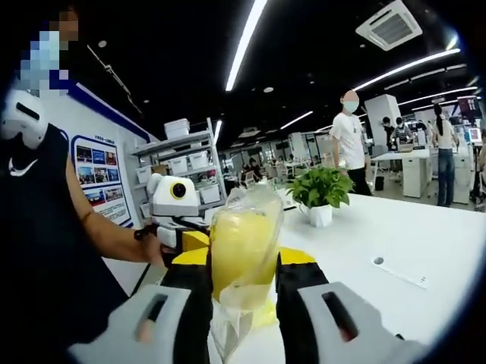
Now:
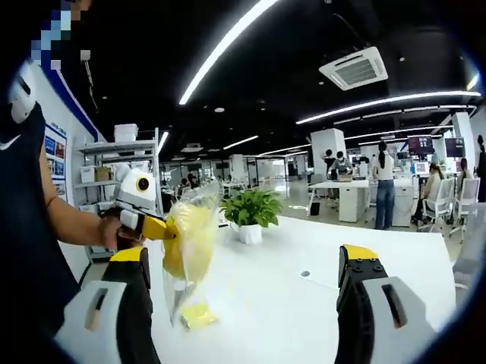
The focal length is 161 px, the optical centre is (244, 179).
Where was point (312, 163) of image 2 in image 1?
[371, 134]
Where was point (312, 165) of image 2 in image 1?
[371, 136]
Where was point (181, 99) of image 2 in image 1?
[226, 86]
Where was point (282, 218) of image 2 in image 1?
[352, 196]
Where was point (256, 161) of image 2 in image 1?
[315, 138]
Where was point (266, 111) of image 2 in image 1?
[315, 83]
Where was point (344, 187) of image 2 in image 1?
[406, 158]
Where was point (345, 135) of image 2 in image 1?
[398, 100]
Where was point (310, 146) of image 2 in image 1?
[366, 116]
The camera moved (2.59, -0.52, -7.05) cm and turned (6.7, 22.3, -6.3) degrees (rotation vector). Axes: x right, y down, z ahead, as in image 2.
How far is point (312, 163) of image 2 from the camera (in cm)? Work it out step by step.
In image 1: (371, 134)
Lens distortion: too large to triangulate
Depth ≈ 584.4 cm
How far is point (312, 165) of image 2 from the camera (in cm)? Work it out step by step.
In image 1: (371, 136)
Lens distortion: too large to triangulate
Depth ≈ 587.0 cm
